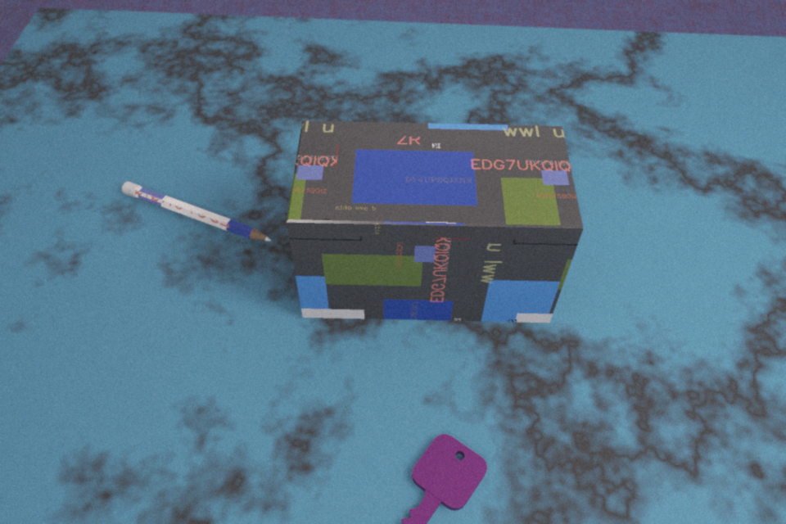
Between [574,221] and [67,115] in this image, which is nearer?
[574,221]

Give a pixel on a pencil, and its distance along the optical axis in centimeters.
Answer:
(192, 211), 35.6 centimeters

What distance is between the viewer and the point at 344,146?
29.4 centimetres

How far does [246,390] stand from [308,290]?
0.053 m

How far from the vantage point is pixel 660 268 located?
345 mm

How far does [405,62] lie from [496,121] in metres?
0.082

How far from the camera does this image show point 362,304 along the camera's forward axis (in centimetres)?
31.3

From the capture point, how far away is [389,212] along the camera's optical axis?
0.887 feet

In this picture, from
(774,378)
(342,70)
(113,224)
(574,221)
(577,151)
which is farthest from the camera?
(342,70)

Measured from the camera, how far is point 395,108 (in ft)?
1.381

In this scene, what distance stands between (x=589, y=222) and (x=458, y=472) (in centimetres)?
16.2

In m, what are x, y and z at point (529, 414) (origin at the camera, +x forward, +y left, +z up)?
(0.294, -0.060, -0.067)

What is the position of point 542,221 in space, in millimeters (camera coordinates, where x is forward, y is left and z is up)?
(268, -60, 16)

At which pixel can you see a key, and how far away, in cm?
(445,477), 27.2 cm

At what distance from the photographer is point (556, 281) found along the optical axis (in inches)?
11.63

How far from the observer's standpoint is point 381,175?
0.283 meters

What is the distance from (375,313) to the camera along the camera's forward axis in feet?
1.046

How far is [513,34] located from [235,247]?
25.8cm

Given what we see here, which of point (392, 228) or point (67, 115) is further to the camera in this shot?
point (67, 115)
